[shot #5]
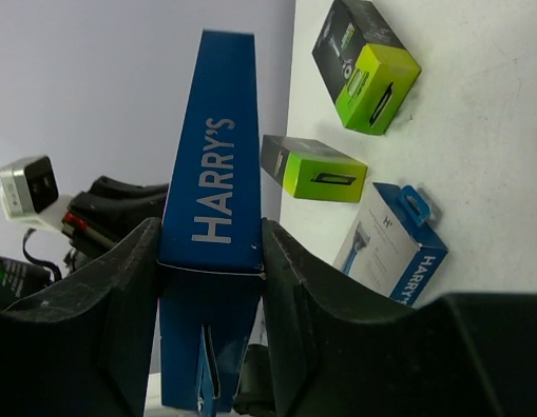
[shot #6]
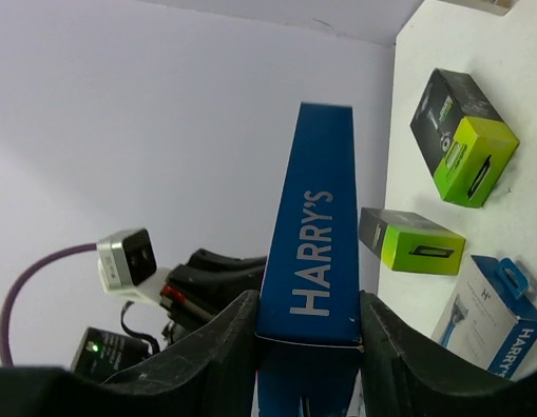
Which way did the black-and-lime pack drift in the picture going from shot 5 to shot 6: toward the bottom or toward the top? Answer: Toward the bottom.
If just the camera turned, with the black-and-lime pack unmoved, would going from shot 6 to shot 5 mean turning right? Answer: Yes.
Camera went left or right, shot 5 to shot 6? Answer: Left.
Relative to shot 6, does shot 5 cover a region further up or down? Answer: Down.
